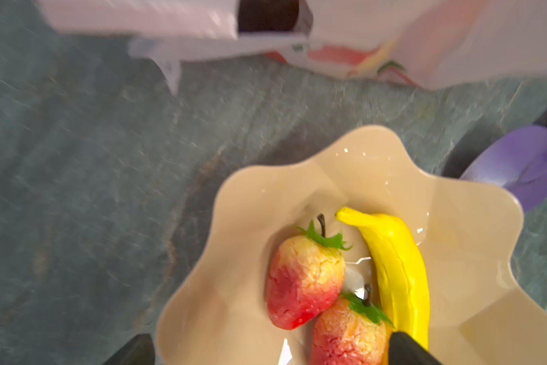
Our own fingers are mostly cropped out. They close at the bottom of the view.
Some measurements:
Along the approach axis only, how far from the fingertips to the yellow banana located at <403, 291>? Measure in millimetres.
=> ~57mm
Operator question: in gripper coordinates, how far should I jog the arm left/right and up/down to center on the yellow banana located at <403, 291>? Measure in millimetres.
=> 91mm to the right / 28mm down
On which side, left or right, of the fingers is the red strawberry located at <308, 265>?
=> right
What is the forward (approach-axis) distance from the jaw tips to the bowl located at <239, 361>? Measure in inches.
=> ~2in
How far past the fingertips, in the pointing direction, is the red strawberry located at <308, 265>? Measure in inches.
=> ~3in
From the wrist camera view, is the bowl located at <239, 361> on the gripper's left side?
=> yes
